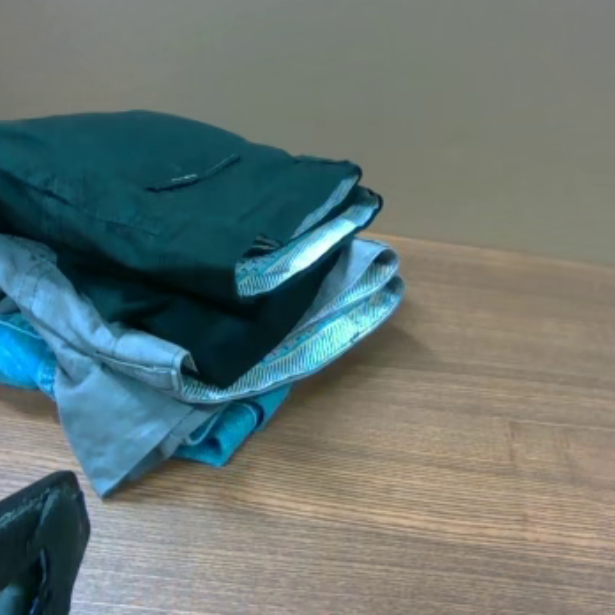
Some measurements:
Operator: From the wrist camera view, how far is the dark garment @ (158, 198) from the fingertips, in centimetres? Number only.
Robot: 25.8
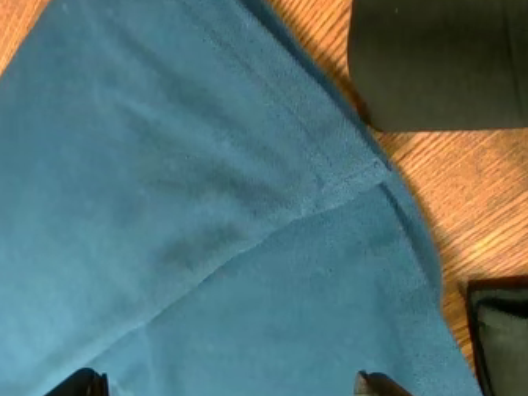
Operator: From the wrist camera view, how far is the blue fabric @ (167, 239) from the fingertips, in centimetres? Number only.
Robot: 19.2
